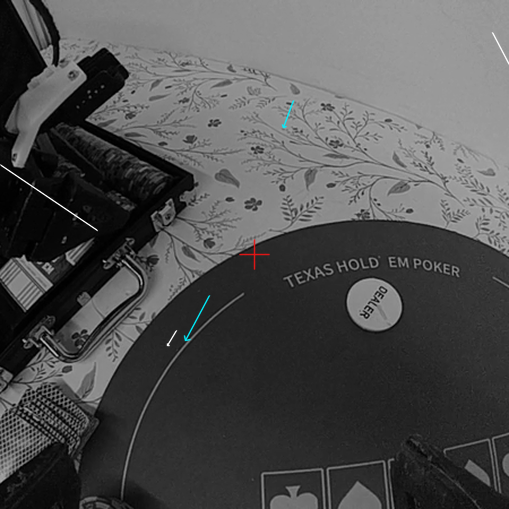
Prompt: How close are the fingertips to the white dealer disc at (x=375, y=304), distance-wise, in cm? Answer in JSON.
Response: {"result_cm": 23.8}

